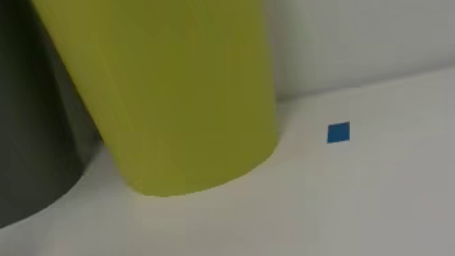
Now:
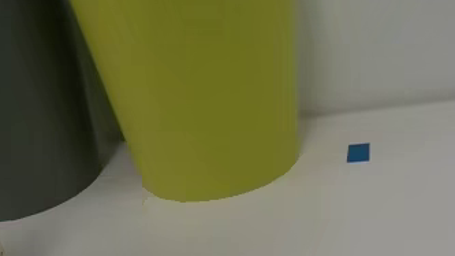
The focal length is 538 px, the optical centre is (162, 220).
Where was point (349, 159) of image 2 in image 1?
[329, 140]
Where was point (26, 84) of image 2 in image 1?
out of view
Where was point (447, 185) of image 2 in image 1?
[429, 159]
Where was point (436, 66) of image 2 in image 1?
[411, 39]
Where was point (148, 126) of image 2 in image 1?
[122, 123]
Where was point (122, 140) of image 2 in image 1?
[100, 139]
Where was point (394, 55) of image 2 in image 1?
[367, 31]
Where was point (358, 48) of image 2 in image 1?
[331, 27]
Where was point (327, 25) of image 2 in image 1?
[297, 6]
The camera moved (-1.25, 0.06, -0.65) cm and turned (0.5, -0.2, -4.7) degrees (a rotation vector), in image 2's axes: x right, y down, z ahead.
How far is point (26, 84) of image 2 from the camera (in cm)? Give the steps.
In image 1: out of view, so can't triangulate
Estimated depth ≈ 47.8 cm
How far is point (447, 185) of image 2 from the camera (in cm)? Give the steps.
In image 1: (429, 159)
Lens distortion: small
Without the rotation = (429, 159) rotated by (-0.5, 0.2, 4.7) degrees = (435, 186)
Parallax in x = 435 − 447 = -12 px
Pixels from centre = 435 − 162 = 273 px
Depth = (focal length × move right − pixels from centre × move ahead) / parallax = (538 × (-1.25) − 273 × (-0.65)) / (-12) = (-672.5 − (-177.45)) / (-12) = -495.05 / (-12) = 41.3 cm
